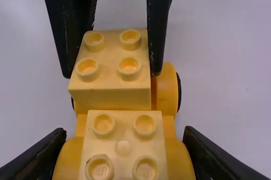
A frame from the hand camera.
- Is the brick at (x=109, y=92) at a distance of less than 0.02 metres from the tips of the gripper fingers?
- no
